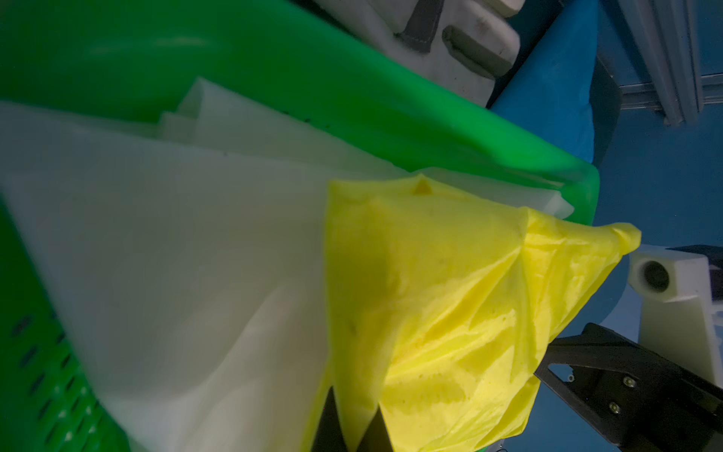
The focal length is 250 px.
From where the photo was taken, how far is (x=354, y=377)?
83mm

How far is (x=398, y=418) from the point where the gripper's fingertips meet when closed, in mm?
27

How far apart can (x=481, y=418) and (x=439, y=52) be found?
0.718ft

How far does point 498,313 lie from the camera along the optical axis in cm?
11.7

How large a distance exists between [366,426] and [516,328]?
9.6 cm

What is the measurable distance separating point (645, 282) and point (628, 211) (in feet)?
1.557

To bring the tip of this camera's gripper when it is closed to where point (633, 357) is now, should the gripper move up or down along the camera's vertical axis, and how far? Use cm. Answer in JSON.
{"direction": "down", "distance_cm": 3.0}

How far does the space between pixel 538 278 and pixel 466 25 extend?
0.566 ft

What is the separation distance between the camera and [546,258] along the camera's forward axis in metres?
0.131

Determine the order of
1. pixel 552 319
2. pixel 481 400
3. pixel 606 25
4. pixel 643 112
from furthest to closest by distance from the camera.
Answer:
1. pixel 643 112
2. pixel 606 25
3. pixel 552 319
4. pixel 481 400

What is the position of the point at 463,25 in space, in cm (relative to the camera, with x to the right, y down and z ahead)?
(7.6, -13.9, 18.3)

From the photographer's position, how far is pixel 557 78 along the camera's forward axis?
0.275 meters

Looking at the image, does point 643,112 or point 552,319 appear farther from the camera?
point 643,112

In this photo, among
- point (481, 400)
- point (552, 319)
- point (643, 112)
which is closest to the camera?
point (481, 400)

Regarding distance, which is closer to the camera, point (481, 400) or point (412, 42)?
point (481, 400)

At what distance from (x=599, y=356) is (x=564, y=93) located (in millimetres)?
263

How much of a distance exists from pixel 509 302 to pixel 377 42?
155 mm

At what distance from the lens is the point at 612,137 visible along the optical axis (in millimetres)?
505

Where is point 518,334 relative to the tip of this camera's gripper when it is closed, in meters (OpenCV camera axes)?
(0.082, 0.000, 0.034)

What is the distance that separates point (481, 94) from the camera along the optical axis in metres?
0.221

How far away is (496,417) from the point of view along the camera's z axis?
5.84 inches

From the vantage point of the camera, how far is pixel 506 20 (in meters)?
0.224

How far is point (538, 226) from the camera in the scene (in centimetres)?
11.9

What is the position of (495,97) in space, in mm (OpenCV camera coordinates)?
(135, -122, 249)

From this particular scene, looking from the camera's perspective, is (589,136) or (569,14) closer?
(569,14)

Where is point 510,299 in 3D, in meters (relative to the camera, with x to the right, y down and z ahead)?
(0.072, 0.031, 0.119)
